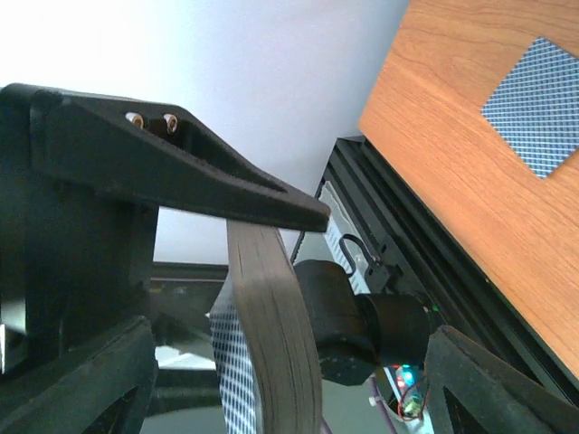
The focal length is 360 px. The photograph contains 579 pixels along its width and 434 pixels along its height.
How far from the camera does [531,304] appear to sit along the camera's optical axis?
231 mm

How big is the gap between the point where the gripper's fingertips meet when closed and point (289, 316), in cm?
3.0

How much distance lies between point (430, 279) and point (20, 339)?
301mm

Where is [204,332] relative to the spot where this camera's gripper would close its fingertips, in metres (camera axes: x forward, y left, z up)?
(0.048, 0.036, -0.013)

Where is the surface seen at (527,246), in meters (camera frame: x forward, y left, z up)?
(0.237, -0.161, -0.020)

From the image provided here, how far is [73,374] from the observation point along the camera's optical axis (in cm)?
6.2

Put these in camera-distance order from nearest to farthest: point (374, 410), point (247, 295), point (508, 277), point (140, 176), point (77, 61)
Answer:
point (247, 295), point (140, 176), point (508, 277), point (374, 410), point (77, 61)

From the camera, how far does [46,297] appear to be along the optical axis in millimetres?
106

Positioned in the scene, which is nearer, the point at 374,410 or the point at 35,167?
the point at 35,167

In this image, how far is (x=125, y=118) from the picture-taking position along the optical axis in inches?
3.67

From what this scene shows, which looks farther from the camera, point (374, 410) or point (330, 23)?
point (330, 23)

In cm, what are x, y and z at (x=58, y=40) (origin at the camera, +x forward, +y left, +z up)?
(38.6, 25.5, 19.4)

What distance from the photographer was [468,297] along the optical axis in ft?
0.984

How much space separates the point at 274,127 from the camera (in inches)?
19.97

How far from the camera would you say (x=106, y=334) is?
0.257 ft

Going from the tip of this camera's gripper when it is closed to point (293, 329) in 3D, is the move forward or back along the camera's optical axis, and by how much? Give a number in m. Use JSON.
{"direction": "back", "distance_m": 0.026}

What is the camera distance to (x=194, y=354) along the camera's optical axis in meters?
0.141

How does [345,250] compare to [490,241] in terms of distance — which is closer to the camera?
[490,241]

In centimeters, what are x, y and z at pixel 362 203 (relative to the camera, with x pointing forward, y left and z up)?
(45.1, -9.2, 1.6)

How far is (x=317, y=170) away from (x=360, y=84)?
0.146 meters

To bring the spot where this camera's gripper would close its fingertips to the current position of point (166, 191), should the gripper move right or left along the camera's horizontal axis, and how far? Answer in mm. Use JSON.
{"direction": "left", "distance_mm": 33}

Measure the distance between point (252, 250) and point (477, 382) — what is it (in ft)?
0.176

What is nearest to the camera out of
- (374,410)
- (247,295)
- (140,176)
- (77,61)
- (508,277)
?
(247,295)

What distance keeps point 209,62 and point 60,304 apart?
1.282 ft

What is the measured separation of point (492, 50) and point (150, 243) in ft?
0.958

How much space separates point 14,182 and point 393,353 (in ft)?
0.902

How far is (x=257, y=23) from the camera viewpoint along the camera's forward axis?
41.9 cm
